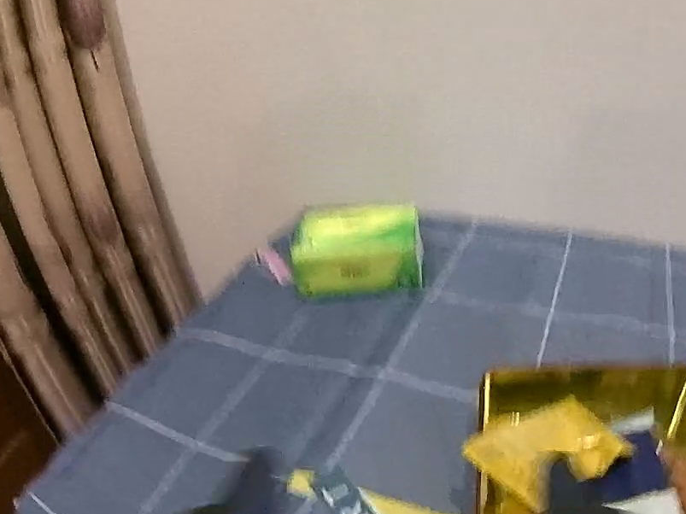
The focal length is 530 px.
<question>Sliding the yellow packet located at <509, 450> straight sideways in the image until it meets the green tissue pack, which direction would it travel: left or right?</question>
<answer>left</answer>
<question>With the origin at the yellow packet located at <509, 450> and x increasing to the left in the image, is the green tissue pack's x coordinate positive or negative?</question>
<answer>positive</answer>
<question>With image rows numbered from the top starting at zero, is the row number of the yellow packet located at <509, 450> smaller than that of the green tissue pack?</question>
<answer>no</answer>
